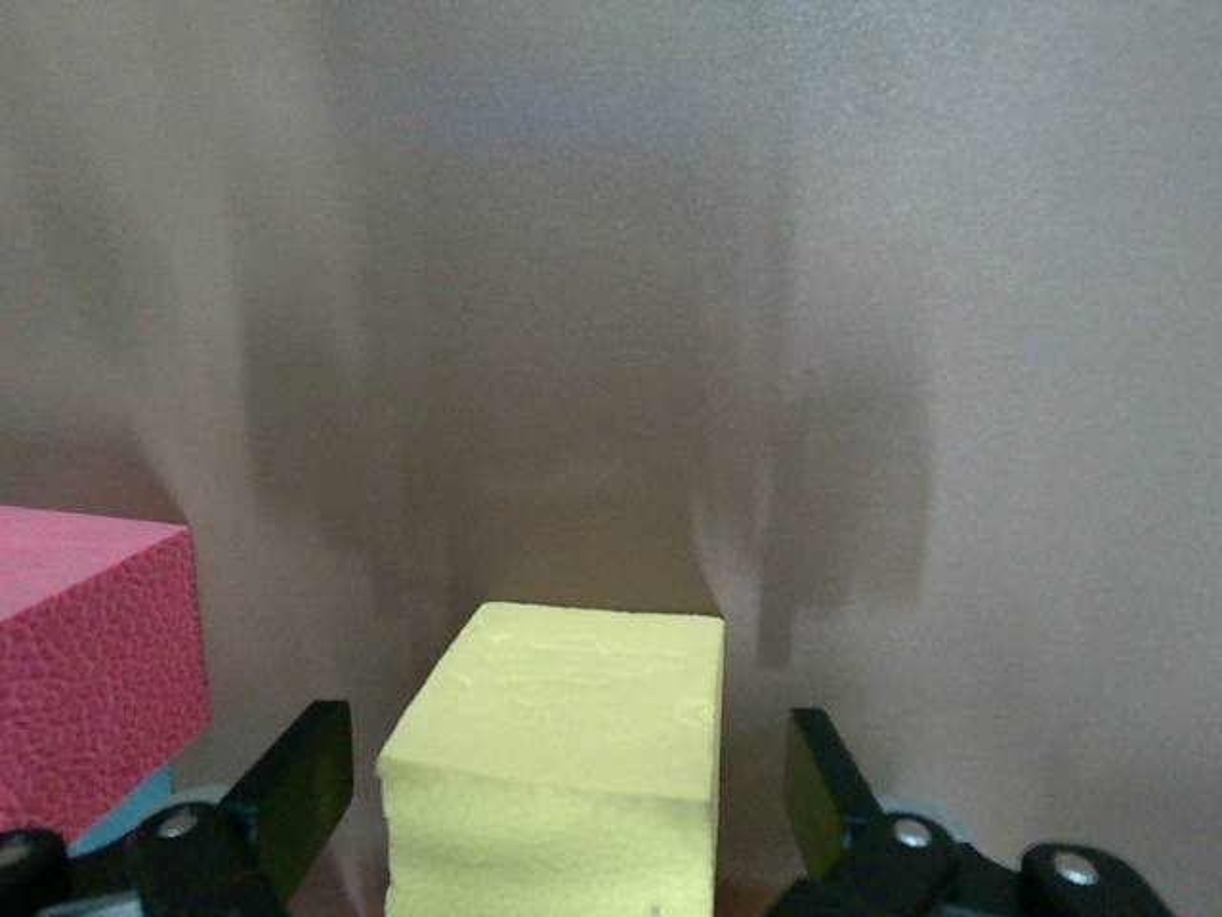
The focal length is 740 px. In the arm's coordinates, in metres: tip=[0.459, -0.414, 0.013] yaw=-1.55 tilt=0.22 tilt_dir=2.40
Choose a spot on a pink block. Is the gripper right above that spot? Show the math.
Pink block: pixel (104, 686)
Where the gripper would land: (570, 746)
Gap right in the picture ≈ -0.106 m
Gap up in the picture ≈ 0.013 m
Picture right, in the arm's axes = (cos(yaw), sin(yaw)) = (cos(-1.55), sin(-1.55)) = (0.021, -1.000)
Picture up, in the arm's axes = (-sin(yaw), cos(yaw)) = (1.000, 0.021)
Move = gap right * picture right + gap up * picture up = -0.106 * (0.021, -1.000) + 0.013 * (1.000, 0.021) = (0.011, 0.106) m
New position = tip + move = (0.459, -0.414) + (0.011, 0.106) = (0.470, -0.308) m
Length of the move = sqrt(0.011^2 + 0.106^2) = 0.107 m
Lined up (within 0.02 m)? 0.107 >= 0.02, so no
